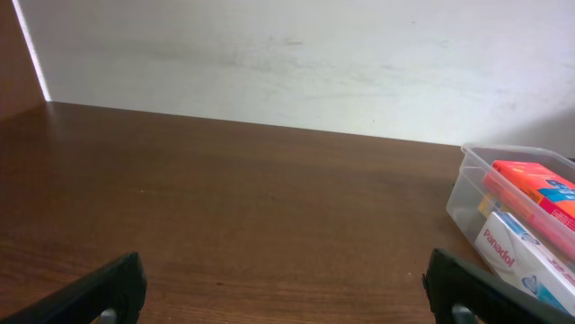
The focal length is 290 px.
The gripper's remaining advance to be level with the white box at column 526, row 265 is 14.5 centimeters.
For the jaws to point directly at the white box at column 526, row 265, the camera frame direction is down.
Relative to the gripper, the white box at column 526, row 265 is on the right.
